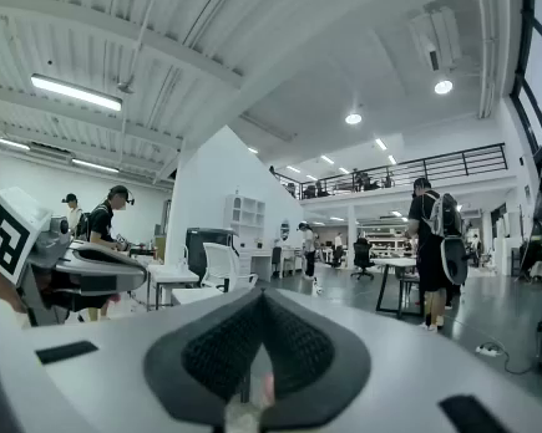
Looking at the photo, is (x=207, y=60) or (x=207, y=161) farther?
(x=207, y=161)

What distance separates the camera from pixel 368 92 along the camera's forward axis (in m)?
4.945

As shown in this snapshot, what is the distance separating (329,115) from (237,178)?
4660mm

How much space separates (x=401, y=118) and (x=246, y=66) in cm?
645.3

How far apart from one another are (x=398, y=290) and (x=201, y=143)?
4722 millimetres

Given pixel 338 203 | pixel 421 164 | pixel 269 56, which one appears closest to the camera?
pixel 269 56

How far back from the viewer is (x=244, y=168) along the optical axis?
4.521 meters

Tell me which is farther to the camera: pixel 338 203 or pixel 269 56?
pixel 338 203

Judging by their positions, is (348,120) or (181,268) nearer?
(181,268)

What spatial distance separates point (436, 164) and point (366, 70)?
12.128 ft

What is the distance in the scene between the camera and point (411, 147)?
560.7cm

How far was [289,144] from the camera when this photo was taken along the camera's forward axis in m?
8.725

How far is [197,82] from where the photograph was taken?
175.3cm

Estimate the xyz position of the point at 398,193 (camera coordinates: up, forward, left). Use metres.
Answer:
(0.690, 5.577, -4.217)

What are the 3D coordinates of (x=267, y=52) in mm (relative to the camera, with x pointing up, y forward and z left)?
(1464, 1330, 21)

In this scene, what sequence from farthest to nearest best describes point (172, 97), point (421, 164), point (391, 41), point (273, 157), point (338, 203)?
point (273, 157)
point (338, 203)
point (421, 164)
point (391, 41)
point (172, 97)

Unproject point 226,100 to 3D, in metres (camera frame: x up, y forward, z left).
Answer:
(1.293, 1.826, 0.496)

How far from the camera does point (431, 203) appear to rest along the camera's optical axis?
162.9 cm

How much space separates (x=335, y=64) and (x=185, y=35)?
4.727 meters

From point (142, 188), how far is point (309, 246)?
483.8 cm

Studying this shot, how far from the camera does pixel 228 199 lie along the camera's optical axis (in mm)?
4117

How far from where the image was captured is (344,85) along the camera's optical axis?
4812 millimetres

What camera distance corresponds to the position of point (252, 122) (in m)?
7.023
